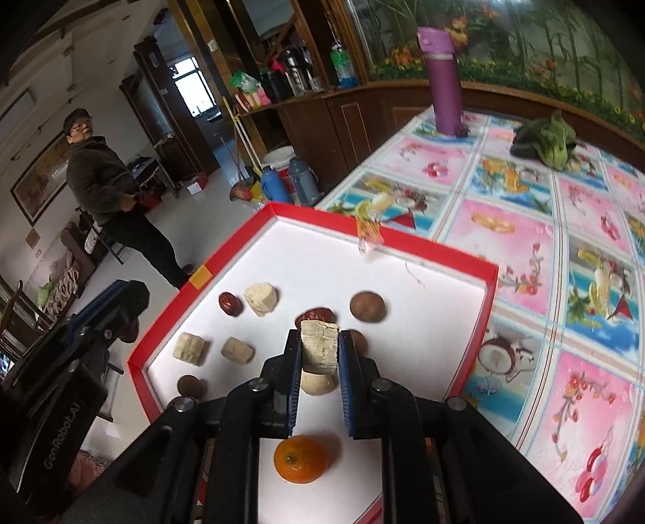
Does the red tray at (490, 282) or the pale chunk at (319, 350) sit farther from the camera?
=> red tray
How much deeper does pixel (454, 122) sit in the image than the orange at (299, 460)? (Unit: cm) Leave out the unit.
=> 24.5
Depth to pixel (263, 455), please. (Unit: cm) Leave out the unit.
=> 13.5
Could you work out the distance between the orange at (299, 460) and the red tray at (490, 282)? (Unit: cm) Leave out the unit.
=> 17.9
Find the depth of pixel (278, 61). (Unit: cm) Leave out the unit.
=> 127.2
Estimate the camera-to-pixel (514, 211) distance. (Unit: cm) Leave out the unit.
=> 21.8
